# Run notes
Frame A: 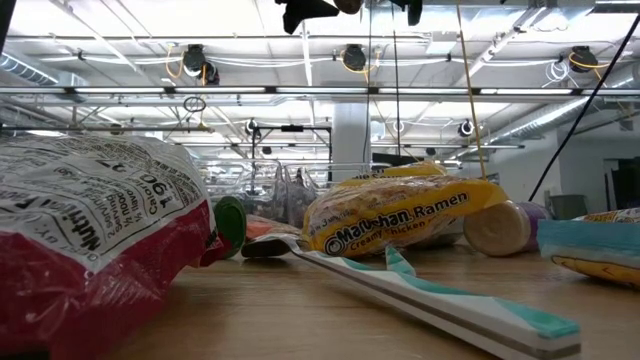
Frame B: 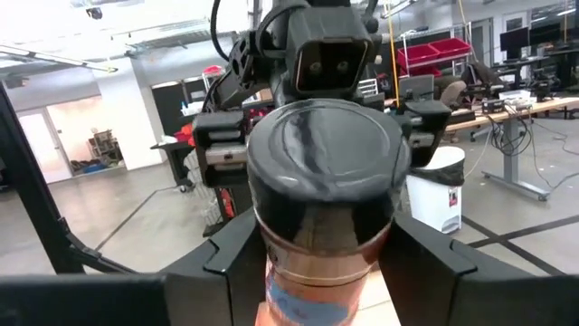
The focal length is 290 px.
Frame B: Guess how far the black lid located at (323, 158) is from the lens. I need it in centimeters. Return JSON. {"value_cm": 8}
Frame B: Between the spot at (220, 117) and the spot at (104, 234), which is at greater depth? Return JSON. {"value": "spot at (104, 234)"}
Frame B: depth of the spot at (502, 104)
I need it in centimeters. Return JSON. {"value_cm": 248}
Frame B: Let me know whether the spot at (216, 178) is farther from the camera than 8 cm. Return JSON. {"value": true}
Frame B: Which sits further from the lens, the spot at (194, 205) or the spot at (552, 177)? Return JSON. {"value": "spot at (194, 205)"}
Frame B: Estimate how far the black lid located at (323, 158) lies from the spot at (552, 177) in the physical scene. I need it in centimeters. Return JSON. {"value_cm": 366}
